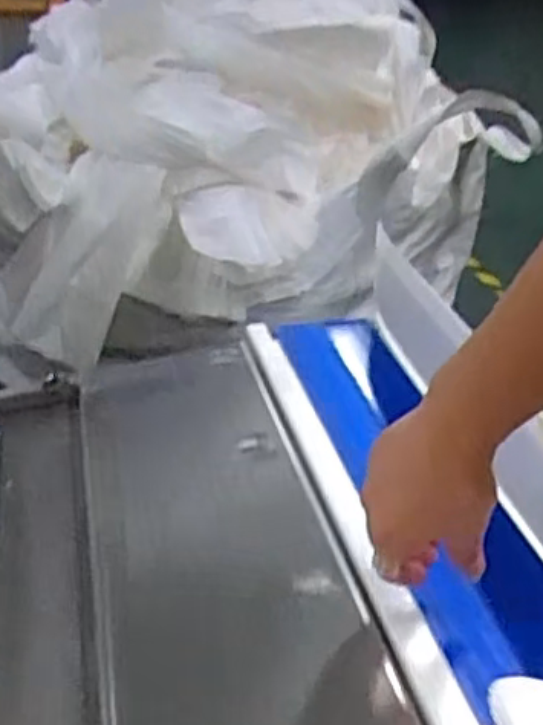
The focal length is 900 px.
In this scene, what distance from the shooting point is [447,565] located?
573 millimetres

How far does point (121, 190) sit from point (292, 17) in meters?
0.33

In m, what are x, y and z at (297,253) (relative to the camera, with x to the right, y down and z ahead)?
(0.038, -0.157, 1.319)

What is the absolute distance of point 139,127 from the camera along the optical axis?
1320 millimetres

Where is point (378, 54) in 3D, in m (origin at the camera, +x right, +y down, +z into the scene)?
(0.157, -0.446, 1.344)

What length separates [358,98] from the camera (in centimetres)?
136.2

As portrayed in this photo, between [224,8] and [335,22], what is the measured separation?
0.16 metres

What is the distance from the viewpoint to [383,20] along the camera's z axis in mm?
1368

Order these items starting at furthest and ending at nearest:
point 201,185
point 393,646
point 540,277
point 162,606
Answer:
point 201,185 > point 162,606 > point 393,646 > point 540,277

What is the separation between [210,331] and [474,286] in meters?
1.01

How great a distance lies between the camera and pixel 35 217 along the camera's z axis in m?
1.29

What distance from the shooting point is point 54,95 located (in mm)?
1344

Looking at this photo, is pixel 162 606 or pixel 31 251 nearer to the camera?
pixel 162 606

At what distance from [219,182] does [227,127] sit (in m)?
0.08

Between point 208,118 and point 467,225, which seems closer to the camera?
point 208,118

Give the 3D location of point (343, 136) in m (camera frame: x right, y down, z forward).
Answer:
(0.109, -0.338, 1.384)

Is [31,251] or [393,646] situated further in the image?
[31,251]

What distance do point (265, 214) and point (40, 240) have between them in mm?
328

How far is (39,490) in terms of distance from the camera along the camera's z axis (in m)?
0.73

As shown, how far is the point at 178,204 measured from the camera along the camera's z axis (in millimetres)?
1297

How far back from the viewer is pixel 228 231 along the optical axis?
1291mm

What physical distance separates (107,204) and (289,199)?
25.7 centimetres

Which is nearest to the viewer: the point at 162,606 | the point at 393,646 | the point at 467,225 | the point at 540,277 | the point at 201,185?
the point at 540,277
